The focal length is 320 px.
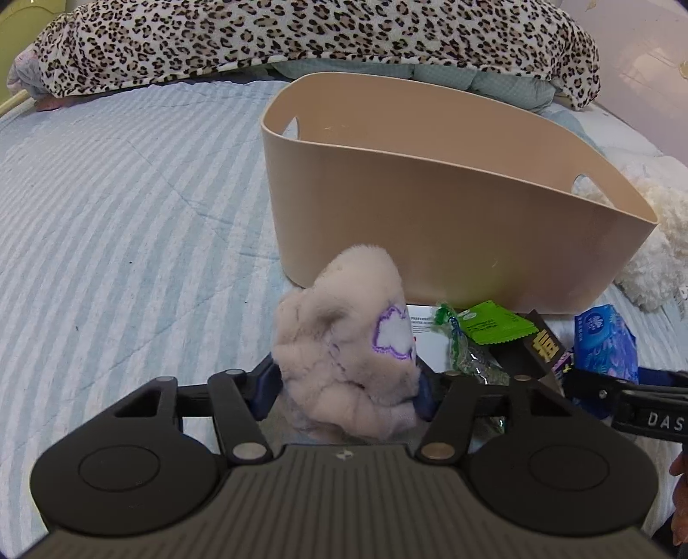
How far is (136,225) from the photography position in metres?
0.237

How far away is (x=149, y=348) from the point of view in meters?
0.172

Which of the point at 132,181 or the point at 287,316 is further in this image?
the point at 132,181

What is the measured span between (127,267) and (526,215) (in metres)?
0.272

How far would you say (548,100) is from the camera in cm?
60.5

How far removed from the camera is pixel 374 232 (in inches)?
6.73

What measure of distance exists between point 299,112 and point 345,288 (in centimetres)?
20.4

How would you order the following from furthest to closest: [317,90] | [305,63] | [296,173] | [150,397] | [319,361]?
[305,63]
[317,90]
[296,173]
[319,361]
[150,397]

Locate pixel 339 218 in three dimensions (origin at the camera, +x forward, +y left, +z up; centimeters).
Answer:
(16.7, 0.3, 3.2)

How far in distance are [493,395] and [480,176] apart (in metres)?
0.097

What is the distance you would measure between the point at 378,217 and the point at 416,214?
0.019 m

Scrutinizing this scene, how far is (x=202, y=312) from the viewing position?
0.197 meters

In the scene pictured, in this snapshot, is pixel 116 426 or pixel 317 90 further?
pixel 317 90

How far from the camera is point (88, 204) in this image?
0.246 meters

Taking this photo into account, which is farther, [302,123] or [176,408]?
[302,123]

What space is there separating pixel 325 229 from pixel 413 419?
10.8cm

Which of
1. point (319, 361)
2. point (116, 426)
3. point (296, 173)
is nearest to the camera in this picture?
point (116, 426)

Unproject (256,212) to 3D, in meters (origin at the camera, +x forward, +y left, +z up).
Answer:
(0.269, 0.077, 0.059)

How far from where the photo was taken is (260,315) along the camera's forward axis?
0.203 meters

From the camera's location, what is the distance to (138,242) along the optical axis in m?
0.226

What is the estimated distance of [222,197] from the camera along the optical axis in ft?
0.909

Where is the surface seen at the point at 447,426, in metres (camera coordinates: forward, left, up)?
(0.068, -0.025, -0.035)

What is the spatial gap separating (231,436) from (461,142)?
1.121ft
